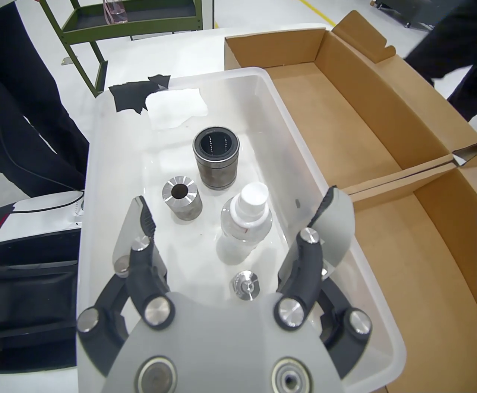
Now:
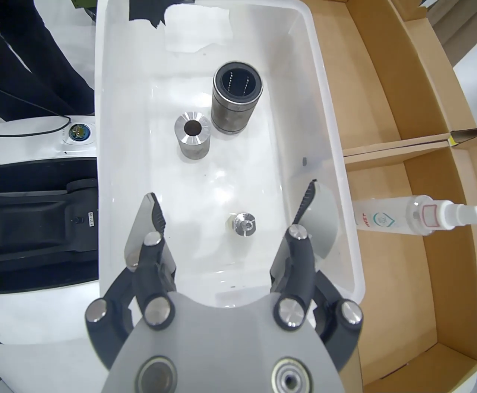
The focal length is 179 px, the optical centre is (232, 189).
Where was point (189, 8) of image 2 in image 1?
[165, 93]
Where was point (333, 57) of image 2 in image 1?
[310, 108]
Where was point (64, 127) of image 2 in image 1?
[77, 200]
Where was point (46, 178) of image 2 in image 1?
[58, 250]
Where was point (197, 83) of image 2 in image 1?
[185, 151]
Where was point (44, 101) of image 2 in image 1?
[64, 179]
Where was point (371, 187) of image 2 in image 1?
[383, 226]
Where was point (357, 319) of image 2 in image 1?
on the gripper
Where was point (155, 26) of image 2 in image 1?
[139, 112]
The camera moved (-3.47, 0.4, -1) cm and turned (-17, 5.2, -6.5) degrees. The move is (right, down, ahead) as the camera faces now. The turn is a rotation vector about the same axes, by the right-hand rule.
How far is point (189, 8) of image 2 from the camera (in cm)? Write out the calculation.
Match in image 1: (165, 93)
Lens distortion: too large to triangulate
Estimated depth: about 16.2 cm
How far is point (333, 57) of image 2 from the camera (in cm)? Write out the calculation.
Match in image 1: (310, 108)
Lens distortion: too large to triangulate
Estimated depth: about 28.0 cm
